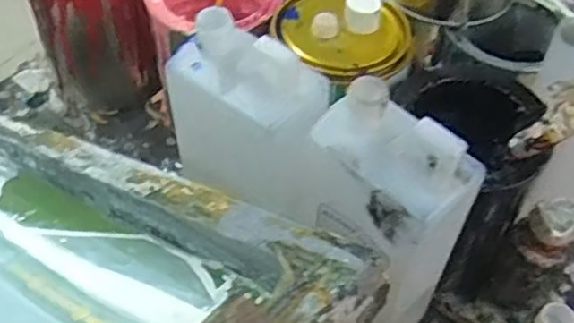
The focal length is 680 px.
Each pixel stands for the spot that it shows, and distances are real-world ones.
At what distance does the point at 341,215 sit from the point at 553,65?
7.10 inches

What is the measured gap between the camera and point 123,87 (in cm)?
65.5

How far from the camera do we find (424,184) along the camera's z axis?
1.248 feet

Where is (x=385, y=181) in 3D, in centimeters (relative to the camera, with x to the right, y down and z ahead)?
(5.5, 1.1, 38.3)

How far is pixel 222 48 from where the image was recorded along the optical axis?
0.43 meters

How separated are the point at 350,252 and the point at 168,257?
13.9 cm

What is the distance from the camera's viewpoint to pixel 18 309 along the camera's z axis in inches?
16.51

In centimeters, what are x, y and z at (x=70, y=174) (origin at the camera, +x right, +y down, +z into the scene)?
(-15.1, 0.9, 47.3)

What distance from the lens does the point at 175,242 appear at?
42.6 centimetres

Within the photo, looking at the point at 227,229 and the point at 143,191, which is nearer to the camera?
the point at 227,229

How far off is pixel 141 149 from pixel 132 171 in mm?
201

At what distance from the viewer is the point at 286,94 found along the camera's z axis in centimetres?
41.1

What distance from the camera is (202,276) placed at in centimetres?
40.5

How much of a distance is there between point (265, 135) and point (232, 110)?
0.03m

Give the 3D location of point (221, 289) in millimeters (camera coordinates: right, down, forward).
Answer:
(-38, 75, 393)

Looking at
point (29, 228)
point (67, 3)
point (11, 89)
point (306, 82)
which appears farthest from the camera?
point (11, 89)

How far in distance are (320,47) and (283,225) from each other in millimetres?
179

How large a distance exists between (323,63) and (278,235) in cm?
17.7

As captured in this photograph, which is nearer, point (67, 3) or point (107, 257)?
point (107, 257)

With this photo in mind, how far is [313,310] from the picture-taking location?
1.033 ft

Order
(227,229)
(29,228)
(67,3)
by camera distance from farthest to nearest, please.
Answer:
(67,3)
(29,228)
(227,229)

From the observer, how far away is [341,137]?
15.53 inches

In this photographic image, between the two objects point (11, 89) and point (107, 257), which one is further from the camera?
point (11, 89)
